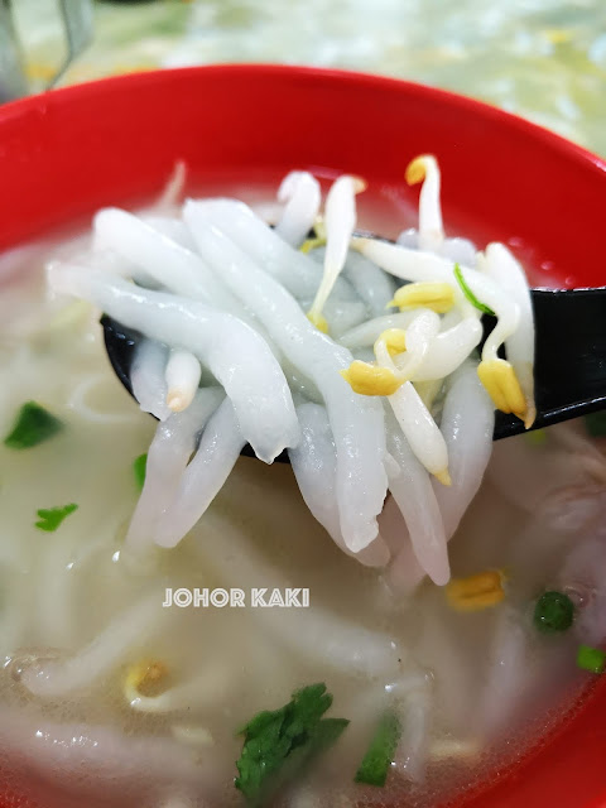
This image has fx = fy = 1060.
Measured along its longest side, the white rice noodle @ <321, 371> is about 5.4 centimeters.
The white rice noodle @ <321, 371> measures 0.6 centimeters across.
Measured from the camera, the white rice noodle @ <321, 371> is 15.3 centimeters away.
